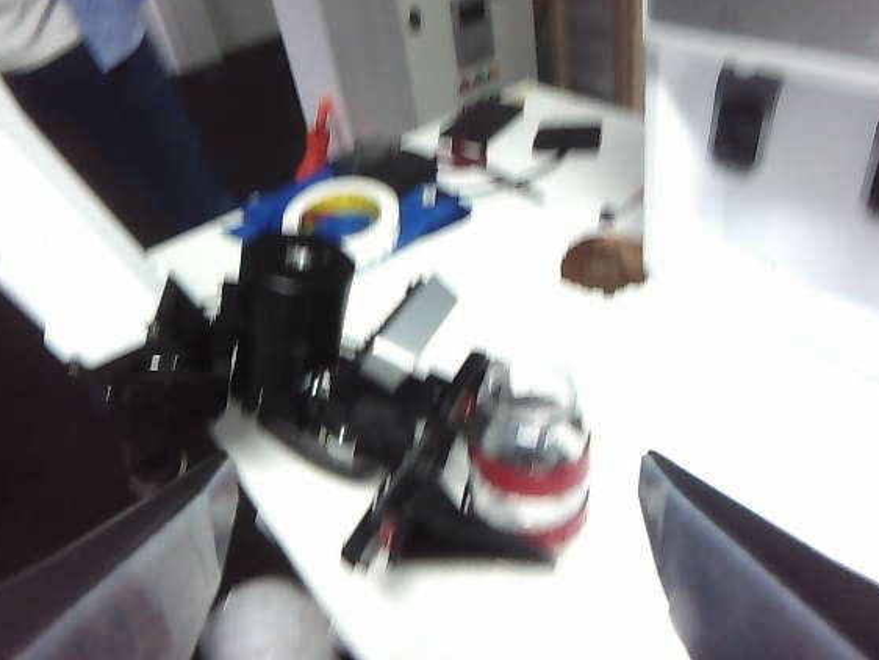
How far ahead of the fingertips, along the approach axis, is the bottle at (529, 459)? Use a full sentence.
Looking down the gripper's axis, the fingertips are behind the bottle at (529, 459) by 0.194 m.

Horizontally speaking, is the bottle at (529, 459) right of the tool tip? True or false?
true

